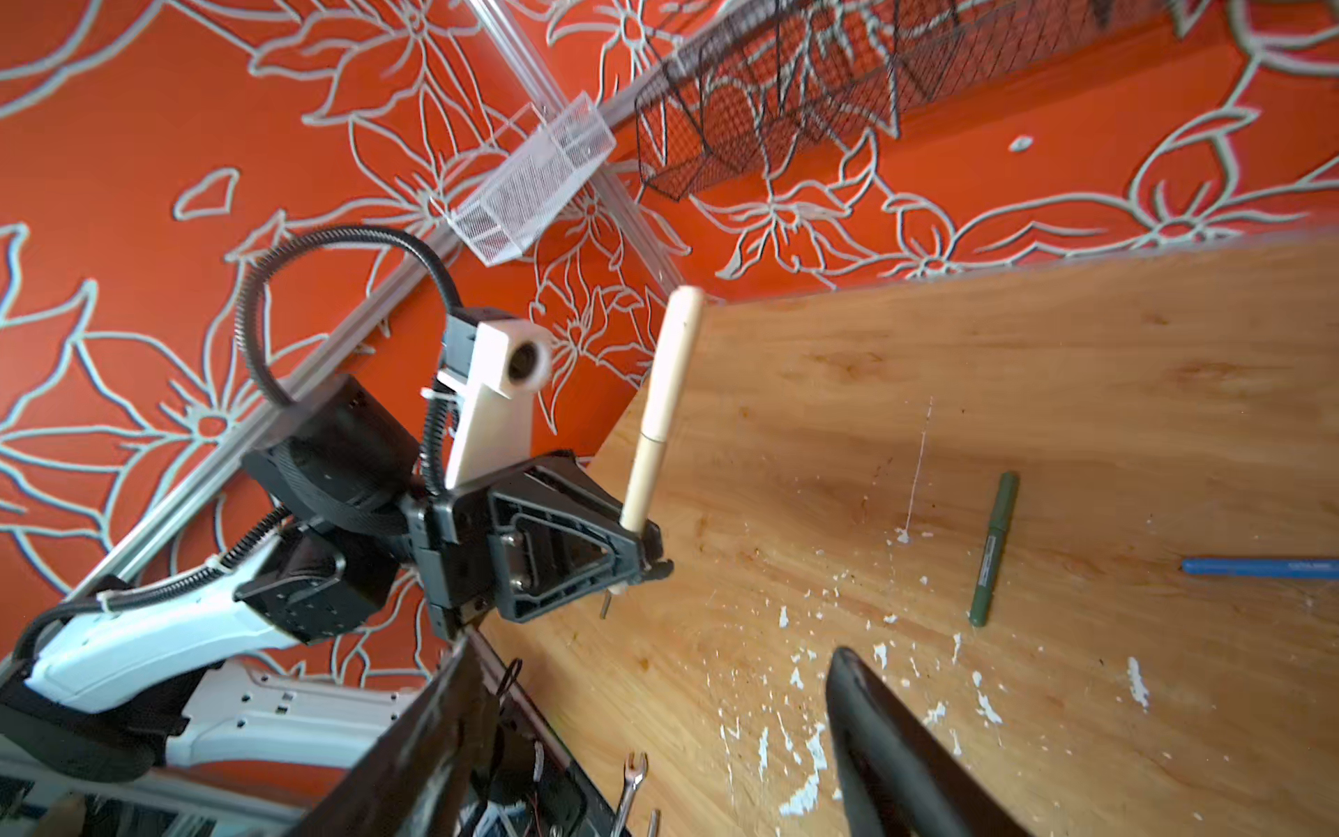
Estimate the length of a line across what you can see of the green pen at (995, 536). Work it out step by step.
Actual size ~ 13.9 cm
Edges: (974, 626), (1012, 471)
Size in the image = sqrt((1012 - 974)**2 + (626 - 471)**2) = 160 px
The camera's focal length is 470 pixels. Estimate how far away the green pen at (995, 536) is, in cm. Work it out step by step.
Distance = focal length * actual size / size in the image = 470 * 13.9 / 160 = 40.8 cm
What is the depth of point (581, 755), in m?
0.518
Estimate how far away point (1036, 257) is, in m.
0.586
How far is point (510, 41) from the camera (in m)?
0.777
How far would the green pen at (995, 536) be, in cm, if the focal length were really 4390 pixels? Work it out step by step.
Distance = focal length * actual size / size in the image = 4390 * 13.9 / 160 = 381.4 cm
